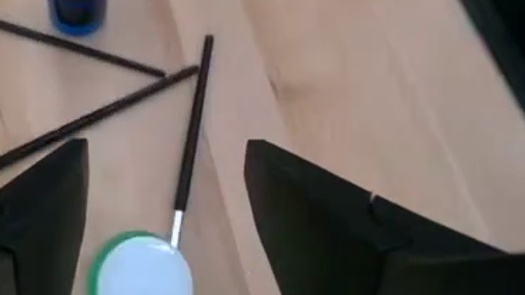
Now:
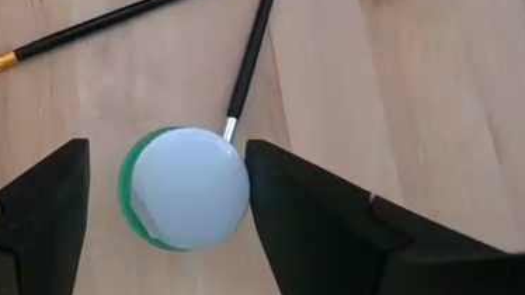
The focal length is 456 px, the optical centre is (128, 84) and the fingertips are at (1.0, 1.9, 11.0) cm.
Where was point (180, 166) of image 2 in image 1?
[137, 273]
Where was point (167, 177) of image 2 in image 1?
[128, 283]
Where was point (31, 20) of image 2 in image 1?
out of view
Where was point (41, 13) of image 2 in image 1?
[1, 131]
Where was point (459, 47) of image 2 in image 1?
[360, 128]
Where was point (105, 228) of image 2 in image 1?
out of view
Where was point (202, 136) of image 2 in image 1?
[154, 244]
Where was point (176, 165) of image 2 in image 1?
[134, 272]
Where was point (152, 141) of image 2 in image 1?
[111, 251]
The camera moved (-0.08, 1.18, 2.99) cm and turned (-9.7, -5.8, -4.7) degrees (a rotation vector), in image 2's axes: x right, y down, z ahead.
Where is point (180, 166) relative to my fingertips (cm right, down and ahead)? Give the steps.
Match in image 1: (137, 273)
Lens distortion: small
Corrected for the turn = (137, 273) rotated by (9.7, 5.8, 4.7) degrees = (170, 190)
Parallax in y = 190 - 166 = 24 px
Pixels from centre = 190 - 84 = 106 px
Depth = (focal length * move down - pixels from centre * move ahead) / parallax = (456 * 1.18 - 106 * 2.99) / 24 = (538.08 - 316.94) / 24 = 221.14 / 24 = 9.2 cm
Right of the camera = (x - centre x) * depth / focal length = (180 - 128) * 9.2 / 456 = 1.0 cm
Down from the camera = (y - centre y) * depth / focal length = (166 - 84) * 9.2 / 456 = 1.7 cm
Offset = (right, down, depth) - fingertips = (1.0, 1.7, 9.2) - (1.0, 1.9, 11.0) = (0.0, -0.2, -1.8) cm
Between the fingers? yes
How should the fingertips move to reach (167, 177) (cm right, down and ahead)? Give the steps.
Match in image 1: (128, 283)
Lens distortion: small
Corrected for the turn = (128, 283) rotated by (9.7, 5.8, 4.7) degrees = (161, 198)
Parallax in y = 198 - 177 = 21 px
Pixels from centre = 198 - 84 = 114 px
Depth = (focal length * move down - pixels from centre * move ahead) / parallax = (456 * 1.18 - 114 * 2.99) / 21 = (538.08 - 340.86) / 21 = 197.22 / 21 = 9.4 cm
Right of the camera = (x - centre x) * depth / focal length = (167 - 128) * 9.4 / 456 = 0.8 cm
Down from the camera = (y - centre y) * depth / focal length = (177 - 84) * 9.4 / 456 = 1.9 cm
Offset = (right, down, depth) - fingertips = (0.8, 1.9, 9.4) - (1.0, 1.9, 11.0) = (-0.2, 0.0, -1.6) cm
Between the fingers? yes
